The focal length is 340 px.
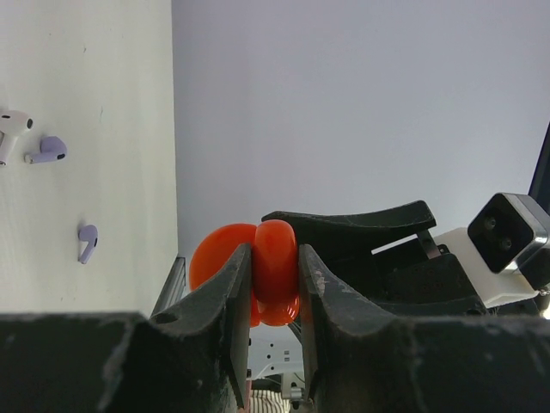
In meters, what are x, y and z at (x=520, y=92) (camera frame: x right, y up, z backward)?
(0.583, 0.275, -0.805)

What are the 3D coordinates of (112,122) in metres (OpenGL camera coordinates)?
(-0.176, 0.087, -0.348)

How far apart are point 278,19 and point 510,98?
0.589 meters

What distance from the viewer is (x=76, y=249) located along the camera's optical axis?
27.6 centimetres

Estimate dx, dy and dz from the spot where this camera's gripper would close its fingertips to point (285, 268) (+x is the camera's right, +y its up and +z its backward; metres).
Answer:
(0.005, -0.007, 0.009)

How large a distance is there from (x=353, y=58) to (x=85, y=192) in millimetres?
640

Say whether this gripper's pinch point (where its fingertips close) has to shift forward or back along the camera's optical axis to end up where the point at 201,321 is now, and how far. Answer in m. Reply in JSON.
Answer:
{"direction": "back", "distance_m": 0.079}

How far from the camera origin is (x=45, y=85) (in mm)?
225

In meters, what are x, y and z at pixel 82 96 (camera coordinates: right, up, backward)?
(-0.166, 0.091, -0.278)

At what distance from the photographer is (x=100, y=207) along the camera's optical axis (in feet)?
1.064

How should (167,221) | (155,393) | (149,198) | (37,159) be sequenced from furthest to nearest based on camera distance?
(167,221)
(149,198)
(37,159)
(155,393)

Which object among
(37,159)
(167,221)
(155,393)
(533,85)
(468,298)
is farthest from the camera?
(533,85)

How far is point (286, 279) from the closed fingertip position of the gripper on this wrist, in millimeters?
16

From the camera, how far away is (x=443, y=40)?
0.749 meters

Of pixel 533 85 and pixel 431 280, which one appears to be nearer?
pixel 431 280

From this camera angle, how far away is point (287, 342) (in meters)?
0.559

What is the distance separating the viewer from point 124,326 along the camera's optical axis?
0.034 meters

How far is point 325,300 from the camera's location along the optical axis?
86 millimetres

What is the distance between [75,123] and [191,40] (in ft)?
1.652

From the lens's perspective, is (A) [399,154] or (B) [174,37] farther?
(A) [399,154]

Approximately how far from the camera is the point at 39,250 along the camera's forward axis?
0.224 metres

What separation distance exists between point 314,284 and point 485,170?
922 millimetres

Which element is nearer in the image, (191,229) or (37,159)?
(37,159)

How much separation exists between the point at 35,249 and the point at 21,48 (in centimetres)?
12.5

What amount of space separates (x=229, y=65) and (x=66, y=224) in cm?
55.5

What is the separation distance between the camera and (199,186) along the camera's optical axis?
78.0 cm

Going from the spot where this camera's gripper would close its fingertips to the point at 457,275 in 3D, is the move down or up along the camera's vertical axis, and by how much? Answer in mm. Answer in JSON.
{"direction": "down", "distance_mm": 26}
